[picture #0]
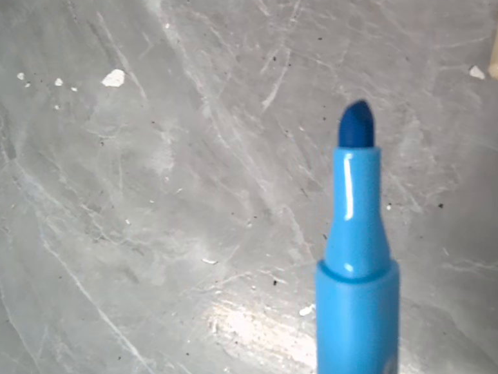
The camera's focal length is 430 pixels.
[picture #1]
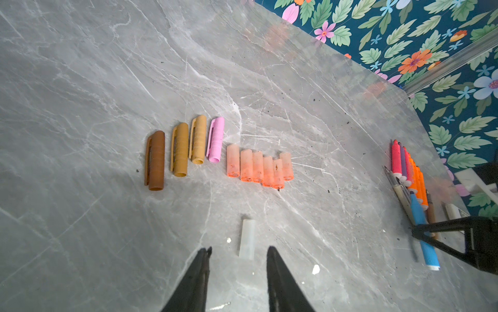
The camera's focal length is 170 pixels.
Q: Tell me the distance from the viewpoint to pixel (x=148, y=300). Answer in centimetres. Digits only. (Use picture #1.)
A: 13.7
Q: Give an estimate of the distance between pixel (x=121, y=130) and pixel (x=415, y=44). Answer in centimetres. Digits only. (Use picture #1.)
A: 83.6
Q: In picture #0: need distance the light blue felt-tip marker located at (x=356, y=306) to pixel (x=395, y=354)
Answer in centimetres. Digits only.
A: 1.3
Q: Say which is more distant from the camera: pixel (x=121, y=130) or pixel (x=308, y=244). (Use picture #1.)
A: pixel (x=308, y=244)
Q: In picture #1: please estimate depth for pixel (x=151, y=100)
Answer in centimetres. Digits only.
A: 20.3
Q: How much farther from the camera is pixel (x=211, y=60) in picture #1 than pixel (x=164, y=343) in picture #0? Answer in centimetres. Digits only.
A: 5.8
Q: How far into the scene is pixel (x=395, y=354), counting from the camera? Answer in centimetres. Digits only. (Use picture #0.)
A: 7.3
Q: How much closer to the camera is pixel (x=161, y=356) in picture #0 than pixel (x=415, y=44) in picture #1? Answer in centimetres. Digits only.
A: 33.8
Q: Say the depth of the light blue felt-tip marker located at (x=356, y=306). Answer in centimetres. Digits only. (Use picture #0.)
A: 7.0
